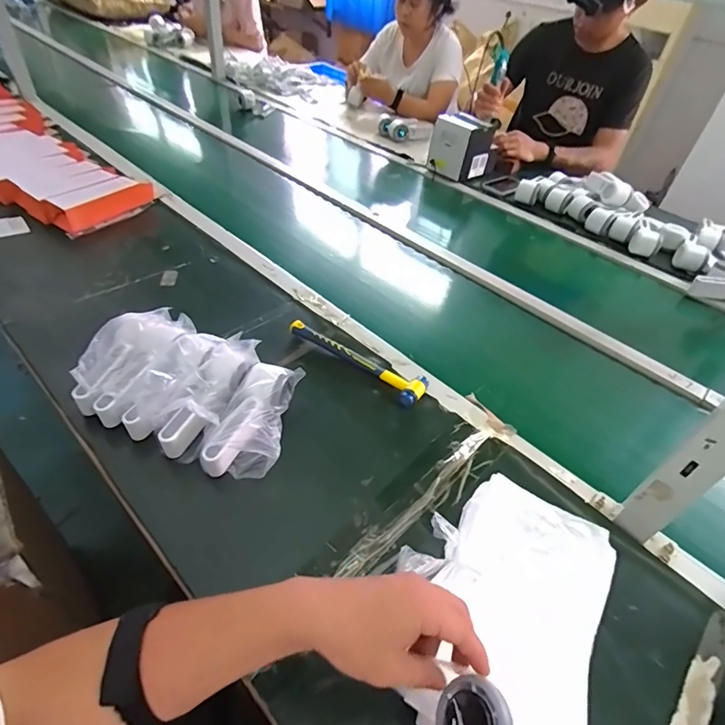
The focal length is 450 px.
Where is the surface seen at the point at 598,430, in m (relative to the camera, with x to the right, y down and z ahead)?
(0.362, 0.104, 0.685)

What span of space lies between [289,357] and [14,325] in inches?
17.29

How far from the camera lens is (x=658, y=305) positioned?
1039 millimetres

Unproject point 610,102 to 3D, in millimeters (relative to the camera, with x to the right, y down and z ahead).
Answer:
(765, -803, 1380)

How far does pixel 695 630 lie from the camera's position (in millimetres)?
472

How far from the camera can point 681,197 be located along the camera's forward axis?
6.639 ft

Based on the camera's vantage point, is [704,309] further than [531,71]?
No

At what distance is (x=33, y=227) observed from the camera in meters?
0.93

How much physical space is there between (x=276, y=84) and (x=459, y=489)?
180.4 centimetres

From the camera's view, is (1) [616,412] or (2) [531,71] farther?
(2) [531,71]

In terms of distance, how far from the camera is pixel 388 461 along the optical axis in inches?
23.47

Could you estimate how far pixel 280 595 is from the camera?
1.103 feet

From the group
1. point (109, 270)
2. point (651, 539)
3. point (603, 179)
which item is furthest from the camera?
point (603, 179)

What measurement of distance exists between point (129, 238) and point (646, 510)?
1.02 metres

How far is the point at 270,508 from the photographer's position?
663 mm

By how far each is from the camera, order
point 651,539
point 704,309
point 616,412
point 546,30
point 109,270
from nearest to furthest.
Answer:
1. point 651,539
2. point 616,412
3. point 109,270
4. point 704,309
5. point 546,30

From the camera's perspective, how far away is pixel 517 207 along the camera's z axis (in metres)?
1.23

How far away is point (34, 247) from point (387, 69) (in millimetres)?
1524

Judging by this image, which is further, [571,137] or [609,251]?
[571,137]

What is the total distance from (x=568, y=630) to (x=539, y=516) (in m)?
0.11

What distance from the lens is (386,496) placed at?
559mm

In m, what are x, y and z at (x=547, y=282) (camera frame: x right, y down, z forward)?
(0.732, -0.318, 1.773)

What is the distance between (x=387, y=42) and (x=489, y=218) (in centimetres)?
83.4
